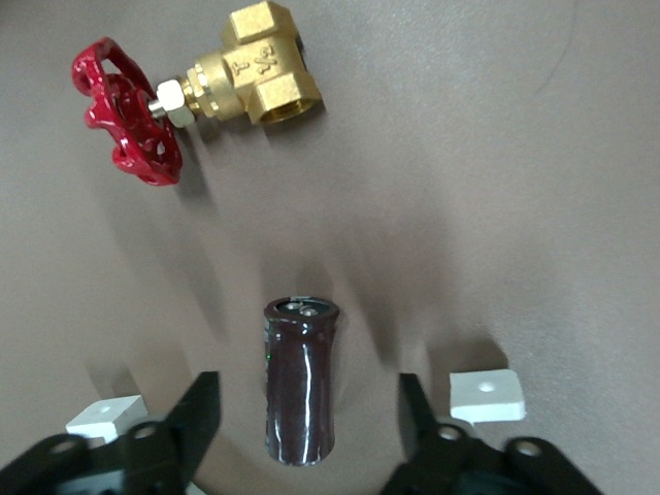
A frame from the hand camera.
Between the surface at (x=83, y=157) and the surface at (x=510, y=357), what's the distance (mm)? No need to be exact. Number only.
207

Tell me the distance from the viewpoint to the surface at (x=381, y=227). Report lengths in mm. No need to be exact. Number only.
161

What's the 3D distance the surface at (x=381, y=227) to the surface at (x=601, y=105) (mm)? No need to be exact. Number only.
87

what's the real distance the surface at (x=362, y=322) to the surface at (x=305, y=59)
Report lengths in mm. No need to be exact. Number only.
108

What's the camera's distance to the surface at (x=362, y=322) (mm)? No need to be exact. Number only.
171

Find the distance between the surface at (x=601, y=105) and the camera. Report lengths in mm. No need to be exact. Number only.
137

From the camera, how far is the surface at (x=510, y=357) (mm)? No need to be exact. Number only.
161

Let me know the depth of the surface at (x=471, y=348). Report lengths in mm. No need to be exact. Number only.
164

